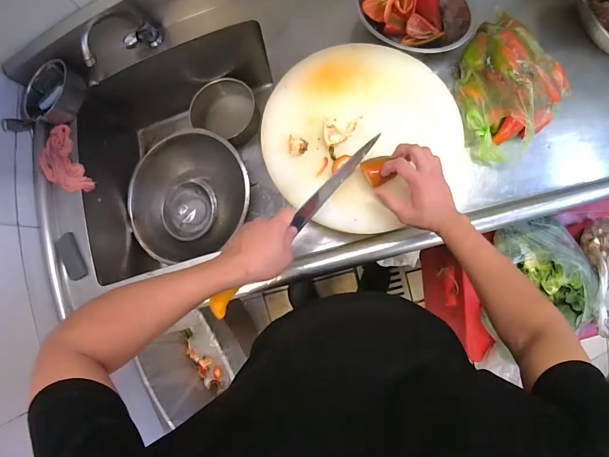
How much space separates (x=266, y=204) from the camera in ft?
3.46

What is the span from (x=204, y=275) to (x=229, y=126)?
0.74 m

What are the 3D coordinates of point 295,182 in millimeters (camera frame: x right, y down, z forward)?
(-16, -80, 628)

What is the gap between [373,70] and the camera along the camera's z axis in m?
0.63

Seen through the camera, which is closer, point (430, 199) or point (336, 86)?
point (430, 199)

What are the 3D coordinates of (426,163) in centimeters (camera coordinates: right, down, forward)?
(18.5, -10.2, 53.1)

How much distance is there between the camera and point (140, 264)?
3.136 ft

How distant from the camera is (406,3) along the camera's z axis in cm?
68.2

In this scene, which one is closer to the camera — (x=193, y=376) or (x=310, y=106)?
(x=310, y=106)

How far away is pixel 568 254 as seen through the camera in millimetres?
738

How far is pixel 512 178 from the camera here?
0.68 meters

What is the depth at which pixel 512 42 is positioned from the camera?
0.57 m

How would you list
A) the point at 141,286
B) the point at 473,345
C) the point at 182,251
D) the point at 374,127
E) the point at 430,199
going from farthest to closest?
the point at 182,251
the point at 473,345
the point at 374,127
the point at 430,199
the point at 141,286

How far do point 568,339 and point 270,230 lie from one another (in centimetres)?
41.1

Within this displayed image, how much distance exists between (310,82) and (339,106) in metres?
0.07

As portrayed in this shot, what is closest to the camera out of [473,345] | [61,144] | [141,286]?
[141,286]

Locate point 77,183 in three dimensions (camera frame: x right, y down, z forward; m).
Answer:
(-0.543, -0.117, 0.736)

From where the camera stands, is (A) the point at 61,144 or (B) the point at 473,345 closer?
(A) the point at 61,144

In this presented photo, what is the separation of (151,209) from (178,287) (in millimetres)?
685

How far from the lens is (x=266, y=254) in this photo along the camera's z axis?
1.522 feet

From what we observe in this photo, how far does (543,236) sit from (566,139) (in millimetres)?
263

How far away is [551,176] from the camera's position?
67.5 centimetres

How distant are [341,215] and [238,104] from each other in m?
0.59
